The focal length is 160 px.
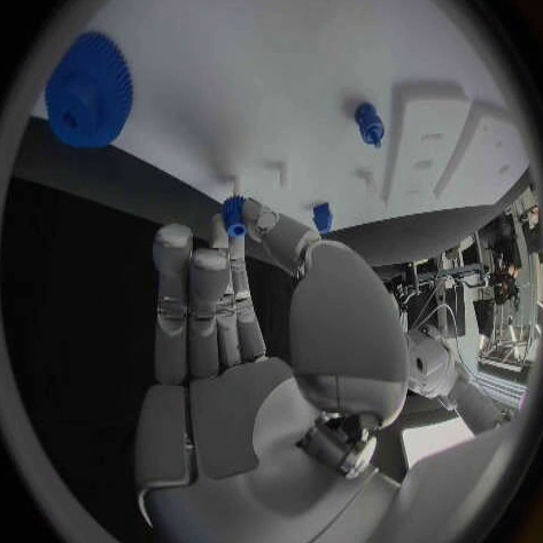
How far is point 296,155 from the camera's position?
101mm

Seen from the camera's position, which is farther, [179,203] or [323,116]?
[179,203]

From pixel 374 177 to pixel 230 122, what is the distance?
125mm

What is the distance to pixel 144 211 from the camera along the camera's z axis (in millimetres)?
158

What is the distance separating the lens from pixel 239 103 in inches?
2.54

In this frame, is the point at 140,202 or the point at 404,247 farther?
the point at 404,247

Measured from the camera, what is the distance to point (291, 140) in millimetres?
89

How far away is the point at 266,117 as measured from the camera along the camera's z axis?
7.4cm

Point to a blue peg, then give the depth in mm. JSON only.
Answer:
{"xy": [366, 123], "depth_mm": 59}

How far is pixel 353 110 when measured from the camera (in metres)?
0.06

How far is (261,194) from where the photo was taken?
0.14m

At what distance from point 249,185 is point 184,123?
0.07 m

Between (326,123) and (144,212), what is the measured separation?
0.22m

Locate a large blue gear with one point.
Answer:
(88, 90)

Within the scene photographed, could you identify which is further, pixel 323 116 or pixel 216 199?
pixel 216 199

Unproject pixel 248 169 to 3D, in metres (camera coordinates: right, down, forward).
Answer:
(-0.018, -0.065, 0.112)

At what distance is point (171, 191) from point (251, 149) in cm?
9.8

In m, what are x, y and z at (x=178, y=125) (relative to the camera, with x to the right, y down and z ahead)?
(-0.057, -0.072, 0.068)

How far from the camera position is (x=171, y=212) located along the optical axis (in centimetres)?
17.3
